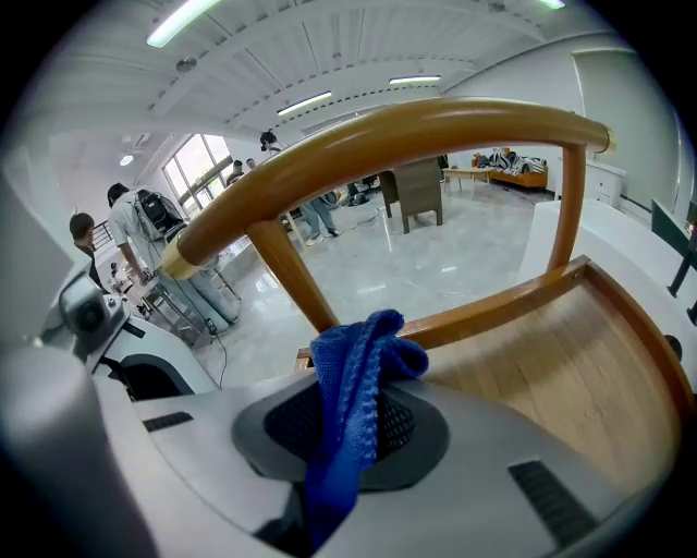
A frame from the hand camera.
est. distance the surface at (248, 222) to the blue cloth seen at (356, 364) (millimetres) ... 87
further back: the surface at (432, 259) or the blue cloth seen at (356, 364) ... surface at (432, 259)
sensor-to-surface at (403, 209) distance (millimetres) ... 1575
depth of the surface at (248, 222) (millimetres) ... 79
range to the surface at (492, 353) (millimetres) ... 82
